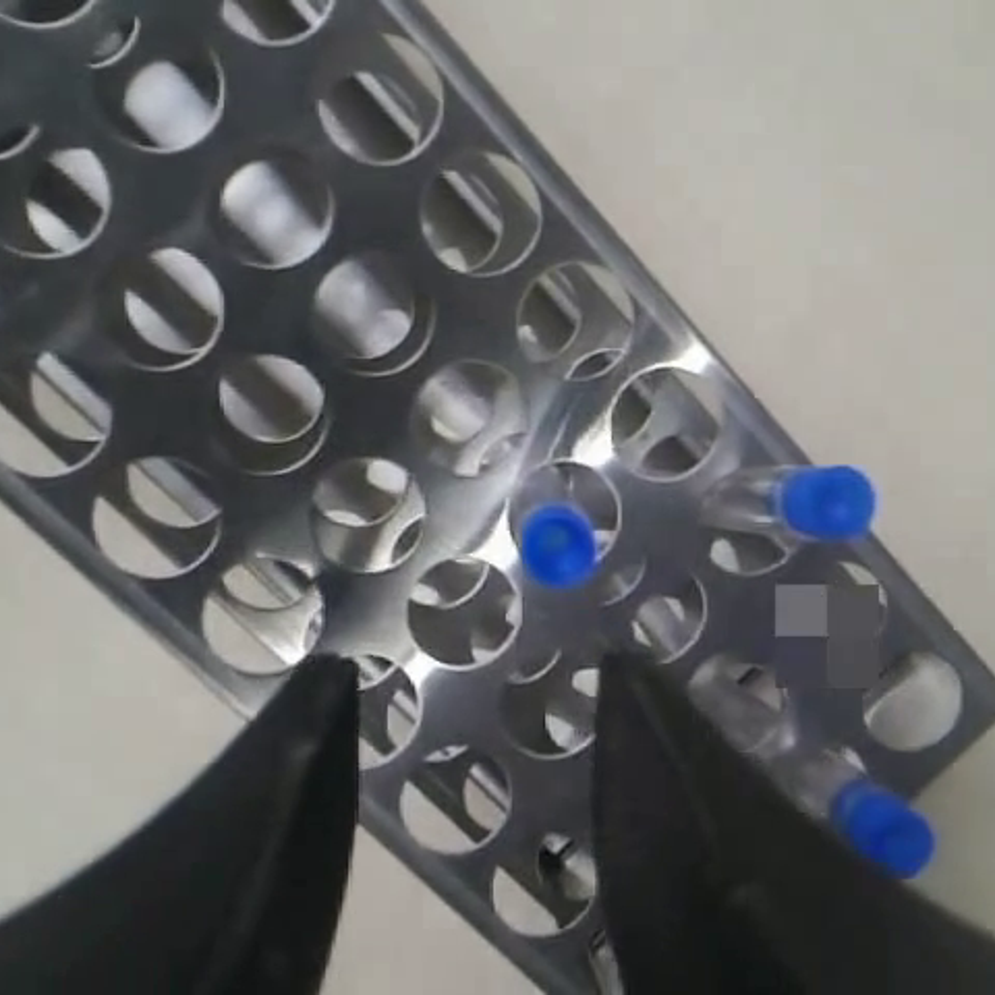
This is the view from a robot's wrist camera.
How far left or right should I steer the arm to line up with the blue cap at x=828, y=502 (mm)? Looks like 55 mm to the right.
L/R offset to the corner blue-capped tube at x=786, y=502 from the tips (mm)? Approximately 50 mm to the right.
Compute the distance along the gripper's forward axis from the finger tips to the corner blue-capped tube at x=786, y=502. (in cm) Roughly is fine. Estimated 5 cm.
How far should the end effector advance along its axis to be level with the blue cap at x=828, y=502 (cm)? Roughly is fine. 5 cm more.
